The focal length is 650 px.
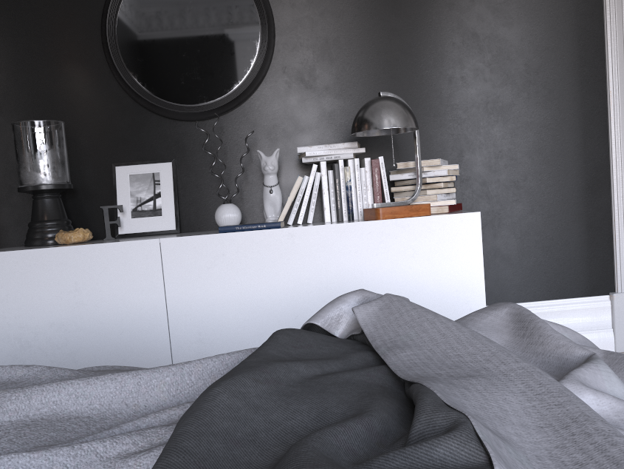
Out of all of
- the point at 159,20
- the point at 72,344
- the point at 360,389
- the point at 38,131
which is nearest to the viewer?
the point at 360,389

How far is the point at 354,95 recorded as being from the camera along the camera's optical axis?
11.9 ft

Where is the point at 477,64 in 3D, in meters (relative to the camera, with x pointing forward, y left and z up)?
(3.63, -0.91, 0.93)

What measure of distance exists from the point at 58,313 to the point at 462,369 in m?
2.42

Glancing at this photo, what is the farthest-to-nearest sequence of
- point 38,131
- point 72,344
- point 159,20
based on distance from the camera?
point 159,20, point 38,131, point 72,344

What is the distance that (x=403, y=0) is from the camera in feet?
11.8

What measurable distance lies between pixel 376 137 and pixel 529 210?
37.7 inches

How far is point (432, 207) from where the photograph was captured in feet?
10.6

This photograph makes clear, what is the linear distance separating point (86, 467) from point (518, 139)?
3281 millimetres

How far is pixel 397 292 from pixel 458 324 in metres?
1.84

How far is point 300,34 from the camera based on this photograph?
11.8 feet

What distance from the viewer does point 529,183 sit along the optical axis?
12.0ft

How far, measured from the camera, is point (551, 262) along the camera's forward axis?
370cm

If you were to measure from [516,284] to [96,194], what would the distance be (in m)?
2.40

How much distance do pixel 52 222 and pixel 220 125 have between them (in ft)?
3.31

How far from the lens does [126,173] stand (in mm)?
3571

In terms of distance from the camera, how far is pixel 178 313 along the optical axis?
9.81ft

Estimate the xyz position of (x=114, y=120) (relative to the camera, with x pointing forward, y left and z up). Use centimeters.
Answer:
(359, 107, 61)

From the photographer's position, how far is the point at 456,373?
3.19ft

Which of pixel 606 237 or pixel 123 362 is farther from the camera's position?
pixel 606 237

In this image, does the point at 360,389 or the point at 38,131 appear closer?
the point at 360,389

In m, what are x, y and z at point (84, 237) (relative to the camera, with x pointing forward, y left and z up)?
(3.20, 1.11, -0.02)
